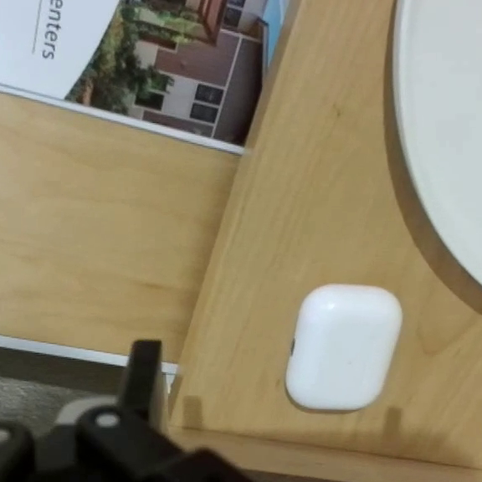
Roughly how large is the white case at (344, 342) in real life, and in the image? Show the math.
Actual span ≈ 5.8 cm
Edge pixels: (329, 412), (357, 284)
Span in pixels = √((357 − 329)² + (412 − 284)²) = 131 px
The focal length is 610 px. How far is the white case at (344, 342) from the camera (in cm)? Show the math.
Depth = focal length × actual span / span in pixels = 610 × 5.8 / 131 = 27.0 cm
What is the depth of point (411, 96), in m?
0.221
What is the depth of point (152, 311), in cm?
30.3
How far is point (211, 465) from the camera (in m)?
0.095
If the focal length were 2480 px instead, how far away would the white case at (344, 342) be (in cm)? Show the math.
Depth = focal length × actual span / span in pixels = 2480 × 5.8 / 131 = 109.8 cm
